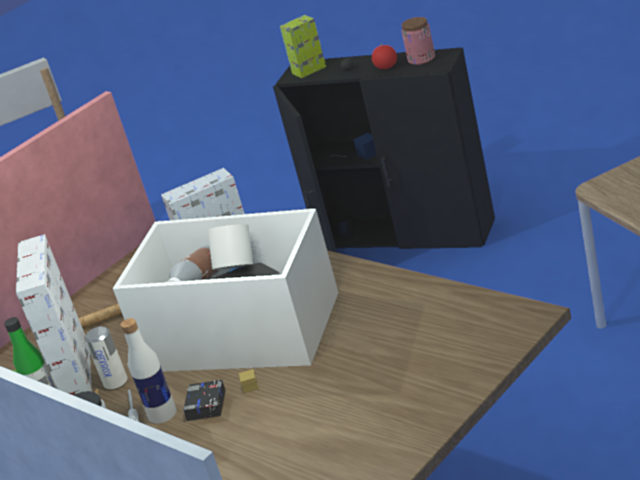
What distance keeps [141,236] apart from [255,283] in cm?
94.3

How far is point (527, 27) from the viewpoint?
5.610m

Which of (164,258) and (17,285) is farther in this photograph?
(164,258)

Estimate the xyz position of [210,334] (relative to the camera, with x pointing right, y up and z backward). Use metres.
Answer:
(-0.227, -0.196, -2.618)

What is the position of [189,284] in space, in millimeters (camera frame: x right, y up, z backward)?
(-265, -90, -2558)

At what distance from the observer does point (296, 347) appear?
2.583m

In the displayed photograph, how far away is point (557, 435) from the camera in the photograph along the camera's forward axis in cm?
329.7

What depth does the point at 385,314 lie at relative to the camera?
8.842 ft

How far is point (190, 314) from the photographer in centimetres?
260.1

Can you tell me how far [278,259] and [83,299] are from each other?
0.555 m

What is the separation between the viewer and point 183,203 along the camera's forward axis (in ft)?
9.470

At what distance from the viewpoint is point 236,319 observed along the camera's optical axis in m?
2.580

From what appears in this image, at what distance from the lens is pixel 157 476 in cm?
192.8

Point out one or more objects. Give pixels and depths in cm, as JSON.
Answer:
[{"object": "bottle", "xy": [194, 267], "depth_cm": 266.3}, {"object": "can", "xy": [106, 358], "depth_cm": 264.7}]

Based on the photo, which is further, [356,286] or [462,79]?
[462,79]

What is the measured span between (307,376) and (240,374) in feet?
0.450

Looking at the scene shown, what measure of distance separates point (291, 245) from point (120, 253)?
0.747 m

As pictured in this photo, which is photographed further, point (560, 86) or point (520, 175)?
point (560, 86)
